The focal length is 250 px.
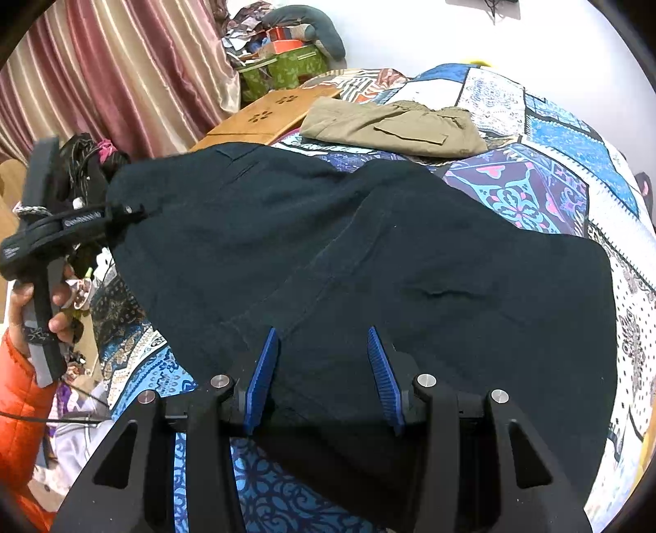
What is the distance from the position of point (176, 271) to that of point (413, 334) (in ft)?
0.587

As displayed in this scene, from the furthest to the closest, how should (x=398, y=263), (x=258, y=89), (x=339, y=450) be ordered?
(x=258, y=89) > (x=398, y=263) > (x=339, y=450)

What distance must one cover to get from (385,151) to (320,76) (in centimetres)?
92.1

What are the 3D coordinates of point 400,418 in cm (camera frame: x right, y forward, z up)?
(2.4, 6.4, -4.3)

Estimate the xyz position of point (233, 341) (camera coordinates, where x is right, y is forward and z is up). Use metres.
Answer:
(-0.051, 0.139, -0.040)

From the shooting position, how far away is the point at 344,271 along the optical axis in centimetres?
15.6

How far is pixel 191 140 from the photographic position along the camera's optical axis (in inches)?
50.07

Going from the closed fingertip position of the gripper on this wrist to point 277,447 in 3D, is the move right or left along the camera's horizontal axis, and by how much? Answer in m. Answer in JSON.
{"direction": "left", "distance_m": 0.021}

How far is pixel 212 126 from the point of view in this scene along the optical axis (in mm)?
1334

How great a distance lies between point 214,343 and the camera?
141 millimetres

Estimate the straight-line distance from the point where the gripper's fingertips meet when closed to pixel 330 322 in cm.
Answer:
1.3

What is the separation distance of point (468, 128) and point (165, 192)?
1.424ft

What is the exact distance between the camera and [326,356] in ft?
0.408

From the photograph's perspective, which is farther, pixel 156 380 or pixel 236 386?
pixel 156 380

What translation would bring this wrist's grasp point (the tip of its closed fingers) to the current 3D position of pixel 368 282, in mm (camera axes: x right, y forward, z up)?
(27, 19, 31)

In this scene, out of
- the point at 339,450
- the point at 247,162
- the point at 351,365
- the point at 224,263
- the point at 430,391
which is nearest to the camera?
the point at 430,391

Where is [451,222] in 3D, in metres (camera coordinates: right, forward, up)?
(0.093, 0.160, 0.036)

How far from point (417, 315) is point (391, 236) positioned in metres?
0.058

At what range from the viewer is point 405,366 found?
84 millimetres

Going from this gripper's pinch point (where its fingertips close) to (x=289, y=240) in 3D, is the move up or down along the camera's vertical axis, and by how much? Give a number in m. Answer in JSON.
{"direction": "up", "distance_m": 0.061}

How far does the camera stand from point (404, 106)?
1.290 feet

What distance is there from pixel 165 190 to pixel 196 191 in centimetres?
3.8

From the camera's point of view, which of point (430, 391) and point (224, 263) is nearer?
point (430, 391)

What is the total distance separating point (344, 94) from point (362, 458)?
1001 millimetres

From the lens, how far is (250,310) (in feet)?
0.501

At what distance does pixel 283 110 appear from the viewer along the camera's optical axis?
2.107ft

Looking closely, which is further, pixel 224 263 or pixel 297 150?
pixel 297 150
